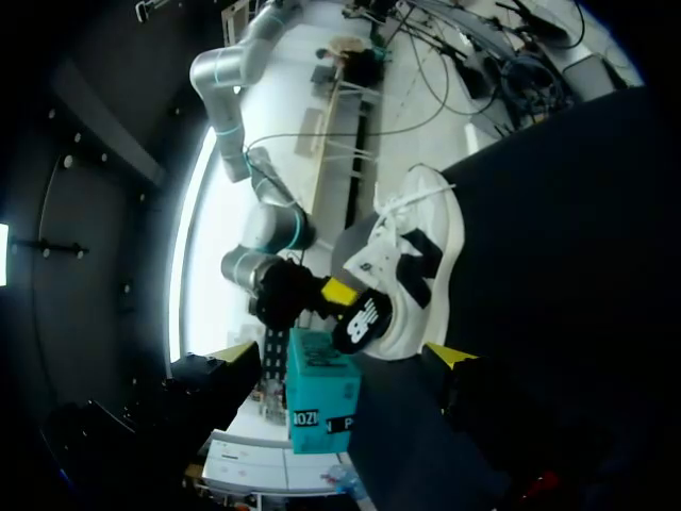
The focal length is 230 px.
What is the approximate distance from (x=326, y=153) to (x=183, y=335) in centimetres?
355.1

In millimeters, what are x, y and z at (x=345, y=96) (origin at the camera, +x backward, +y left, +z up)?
(-3327, -72, 3025)

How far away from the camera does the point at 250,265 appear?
40.5 centimetres

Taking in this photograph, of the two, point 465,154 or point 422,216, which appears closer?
point 422,216

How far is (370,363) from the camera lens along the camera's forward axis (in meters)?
0.474

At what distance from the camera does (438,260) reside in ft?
0.879

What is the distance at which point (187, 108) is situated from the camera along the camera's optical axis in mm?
2345

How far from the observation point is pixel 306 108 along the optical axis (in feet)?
10.792

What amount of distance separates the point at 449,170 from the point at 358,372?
0.490m

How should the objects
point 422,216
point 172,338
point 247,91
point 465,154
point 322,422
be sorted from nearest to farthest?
1. point 422,216
2. point 322,422
3. point 465,154
4. point 172,338
5. point 247,91

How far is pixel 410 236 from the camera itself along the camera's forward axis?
279 mm

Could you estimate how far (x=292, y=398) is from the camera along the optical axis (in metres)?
0.746

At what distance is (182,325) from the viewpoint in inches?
107.87

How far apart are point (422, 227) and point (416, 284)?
0.075m

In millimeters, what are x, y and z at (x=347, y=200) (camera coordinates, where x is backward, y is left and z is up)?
(-3407, -94, 938)

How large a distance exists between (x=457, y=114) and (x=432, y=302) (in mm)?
1690

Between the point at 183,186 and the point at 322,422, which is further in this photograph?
the point at 183,186

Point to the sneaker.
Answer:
(420, 249)

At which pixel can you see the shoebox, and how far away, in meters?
(319,399), 0.465 meters
